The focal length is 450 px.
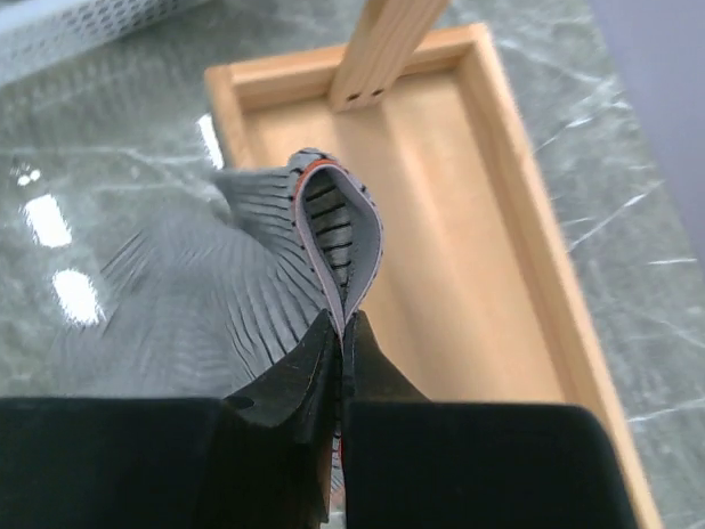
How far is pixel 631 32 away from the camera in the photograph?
17.55 inches

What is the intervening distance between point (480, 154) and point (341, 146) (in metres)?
0.131

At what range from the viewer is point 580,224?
437 mm

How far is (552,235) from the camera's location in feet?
1.201

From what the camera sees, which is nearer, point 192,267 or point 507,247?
point 192,267

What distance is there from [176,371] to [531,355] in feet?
0.978

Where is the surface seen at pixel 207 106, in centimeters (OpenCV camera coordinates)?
(-11.7, -12.7, 36.1)

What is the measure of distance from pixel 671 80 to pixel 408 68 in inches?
10.57

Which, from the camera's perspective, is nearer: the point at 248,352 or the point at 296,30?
the point at 248,352

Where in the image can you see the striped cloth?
(272, 278)

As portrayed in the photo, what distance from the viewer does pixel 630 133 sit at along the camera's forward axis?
1.531ft

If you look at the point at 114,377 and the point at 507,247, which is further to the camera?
the point at 507,247

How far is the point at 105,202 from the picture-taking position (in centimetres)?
33.4

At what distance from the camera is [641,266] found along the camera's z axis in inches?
17.72

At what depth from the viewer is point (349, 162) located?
1.245 ft

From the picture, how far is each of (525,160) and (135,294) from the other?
0.324 m

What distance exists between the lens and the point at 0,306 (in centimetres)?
31.0

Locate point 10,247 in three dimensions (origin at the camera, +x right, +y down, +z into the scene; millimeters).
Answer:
(-241, -12, 316)
